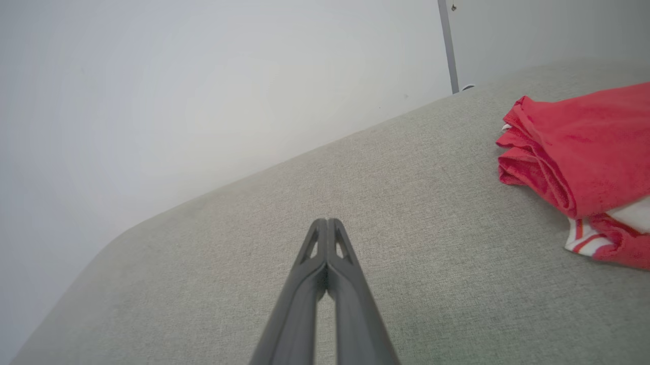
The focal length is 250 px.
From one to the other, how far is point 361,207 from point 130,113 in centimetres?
66.2

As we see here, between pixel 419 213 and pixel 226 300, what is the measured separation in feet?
0.705

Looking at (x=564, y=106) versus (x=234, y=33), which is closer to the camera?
(x=564, y=106)

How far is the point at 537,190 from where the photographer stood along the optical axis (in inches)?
7.50

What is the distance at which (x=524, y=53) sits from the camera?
54.6 cm

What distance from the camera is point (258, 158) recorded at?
693 millimetres

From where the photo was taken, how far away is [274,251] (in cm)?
28.1

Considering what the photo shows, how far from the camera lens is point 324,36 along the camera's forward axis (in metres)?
0.532

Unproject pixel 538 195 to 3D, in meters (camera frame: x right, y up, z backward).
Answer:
(0.173, -0.012, -0.198)

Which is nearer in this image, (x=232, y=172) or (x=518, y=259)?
(x=518, y=259)

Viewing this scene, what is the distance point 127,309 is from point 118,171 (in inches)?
18.98

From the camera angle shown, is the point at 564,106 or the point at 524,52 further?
the point at 524,52

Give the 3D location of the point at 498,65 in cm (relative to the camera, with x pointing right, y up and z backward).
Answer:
(39.9, 26.4, -56.3)

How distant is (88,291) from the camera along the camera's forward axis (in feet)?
1.459

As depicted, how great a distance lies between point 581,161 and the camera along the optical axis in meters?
0.162

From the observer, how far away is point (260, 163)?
700mm

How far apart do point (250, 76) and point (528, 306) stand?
610mm

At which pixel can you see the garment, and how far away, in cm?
(578, 147), 17.3 cm
